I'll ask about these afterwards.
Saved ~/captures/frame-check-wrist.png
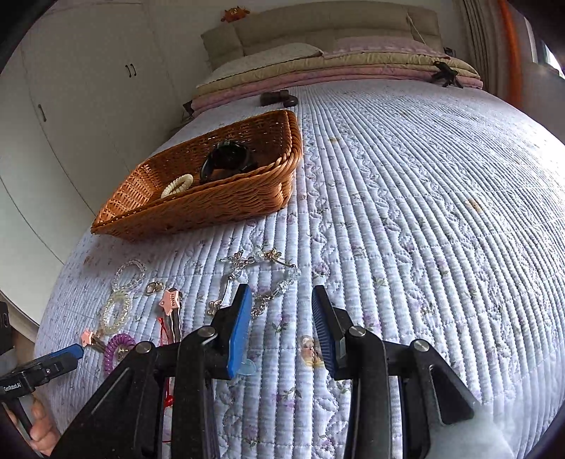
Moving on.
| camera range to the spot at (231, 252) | 20.0 cm |
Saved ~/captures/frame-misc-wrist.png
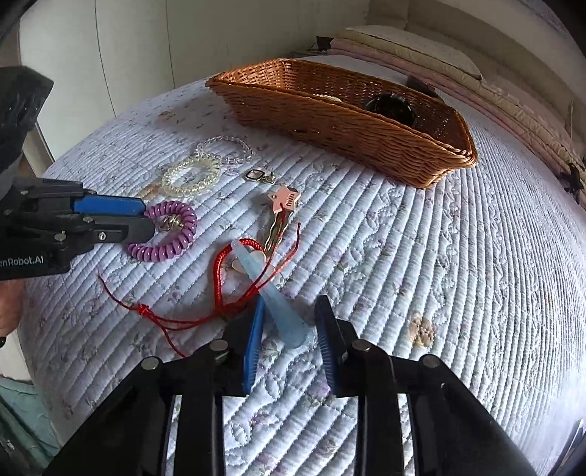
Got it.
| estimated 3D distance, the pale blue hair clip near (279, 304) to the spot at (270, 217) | 6.6 cm |
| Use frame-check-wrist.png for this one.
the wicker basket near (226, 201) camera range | 18.7 cm |
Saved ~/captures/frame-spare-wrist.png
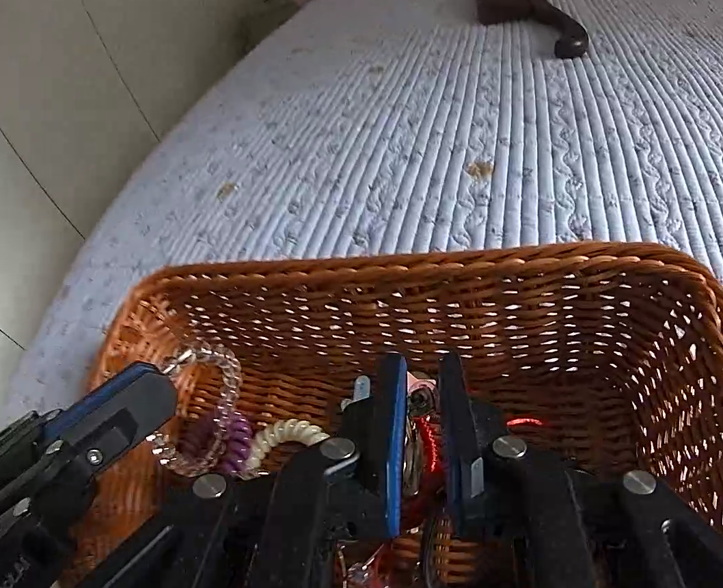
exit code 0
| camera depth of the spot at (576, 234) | 22.4 cm |
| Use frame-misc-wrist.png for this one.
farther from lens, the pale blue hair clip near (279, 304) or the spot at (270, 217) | the spot at (270, 217) |
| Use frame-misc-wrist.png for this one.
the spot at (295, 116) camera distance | 20.3 cm |
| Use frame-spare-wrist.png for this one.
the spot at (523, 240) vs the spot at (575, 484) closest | the spot at (575, 484) |
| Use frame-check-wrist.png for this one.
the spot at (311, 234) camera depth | 19.1 cm |
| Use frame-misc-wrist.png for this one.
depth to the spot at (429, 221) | 17.9 cm |
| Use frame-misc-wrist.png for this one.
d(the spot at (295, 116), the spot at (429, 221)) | 15.6 cm |
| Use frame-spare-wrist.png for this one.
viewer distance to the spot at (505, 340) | 16.9 cm |
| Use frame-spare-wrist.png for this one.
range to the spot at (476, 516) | 6.8 cm |
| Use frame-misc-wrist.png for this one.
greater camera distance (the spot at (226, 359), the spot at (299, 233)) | the spot at (299, 233) |
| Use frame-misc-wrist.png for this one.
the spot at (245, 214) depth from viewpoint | 16.8 cm |
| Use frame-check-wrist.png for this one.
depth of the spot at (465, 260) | 12.8 cm |
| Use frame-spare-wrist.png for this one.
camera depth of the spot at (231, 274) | 20.0 cm |
